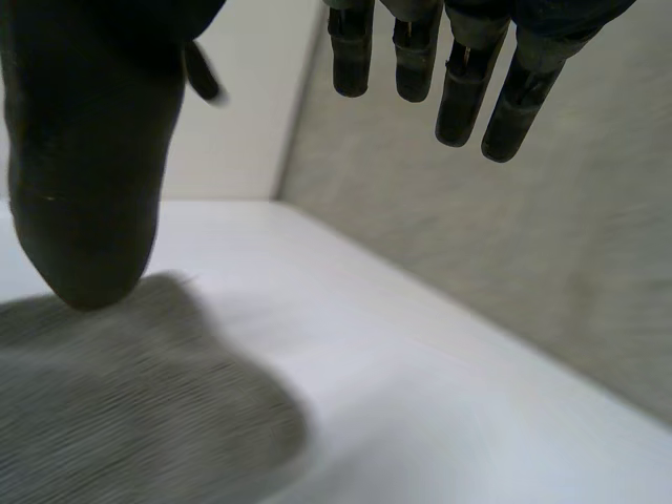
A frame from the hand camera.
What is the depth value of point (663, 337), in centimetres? About 48.3 centimetres from the camera.
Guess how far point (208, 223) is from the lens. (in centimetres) 68.3 centimetres or so.
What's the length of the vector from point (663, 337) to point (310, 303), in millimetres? They're about 422 millimetres apart.
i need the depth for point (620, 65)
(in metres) About 0.490 metres from the camera.
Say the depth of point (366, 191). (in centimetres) Around 75.1 centimetres.
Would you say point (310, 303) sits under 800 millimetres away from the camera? Yes
